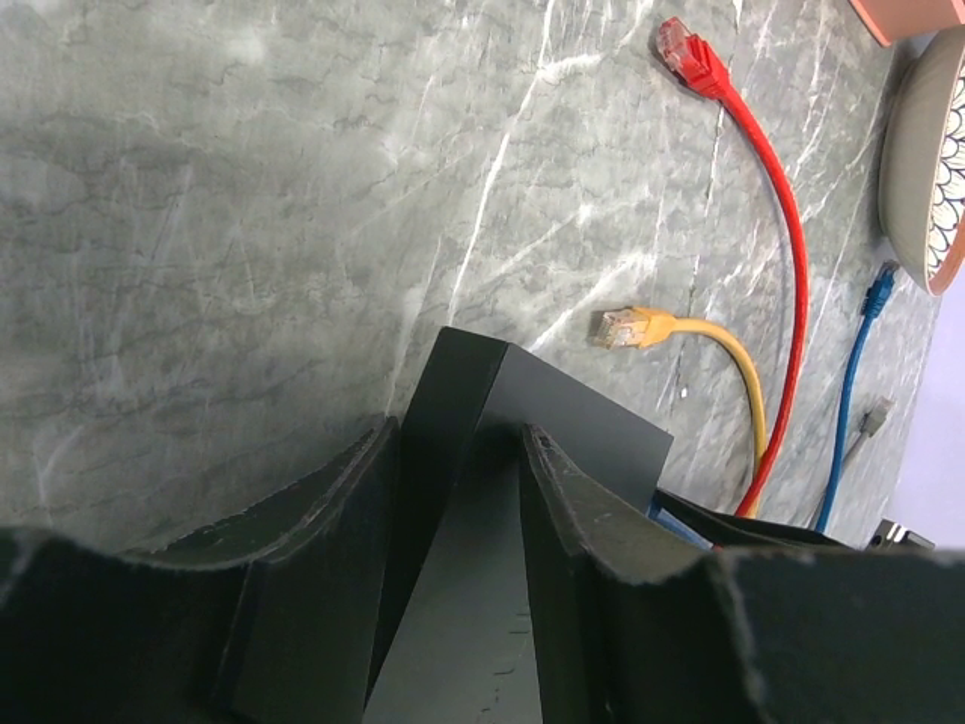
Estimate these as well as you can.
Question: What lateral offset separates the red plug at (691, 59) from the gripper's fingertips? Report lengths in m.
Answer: 0.077 metres right.

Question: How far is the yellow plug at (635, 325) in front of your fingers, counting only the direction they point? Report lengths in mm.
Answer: 65 millimetres.

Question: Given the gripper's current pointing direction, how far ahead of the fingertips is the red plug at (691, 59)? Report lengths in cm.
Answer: 12.9 centimetres.

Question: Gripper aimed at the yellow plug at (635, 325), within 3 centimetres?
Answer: No.

